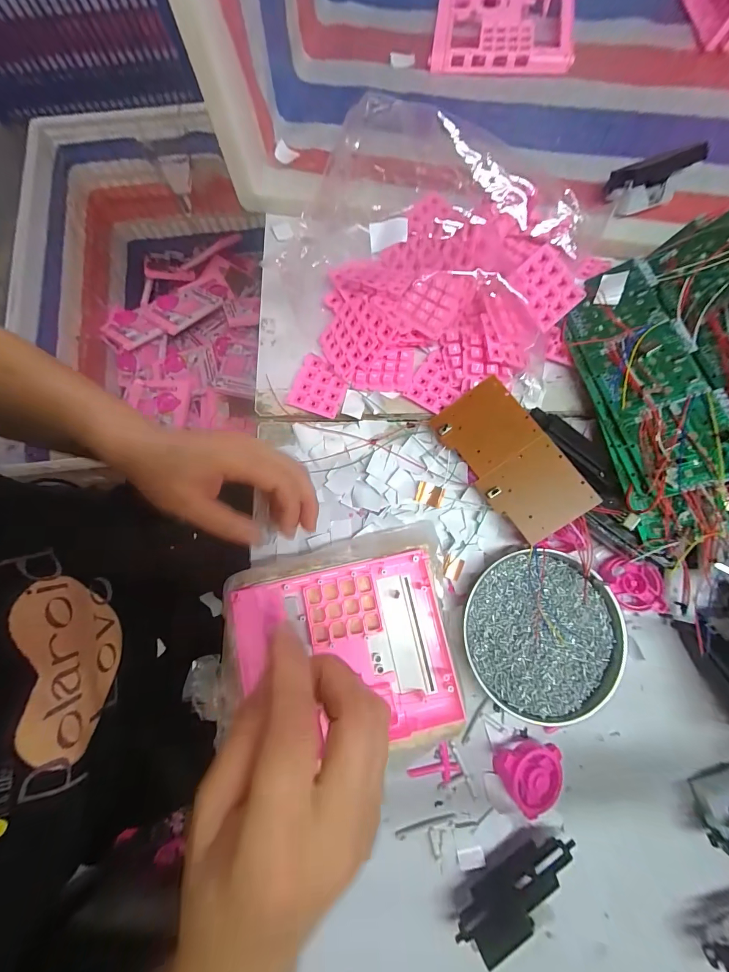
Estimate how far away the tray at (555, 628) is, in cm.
31.1
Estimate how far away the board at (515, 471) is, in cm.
32.2
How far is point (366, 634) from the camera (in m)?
0.280
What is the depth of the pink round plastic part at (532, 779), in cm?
29.0
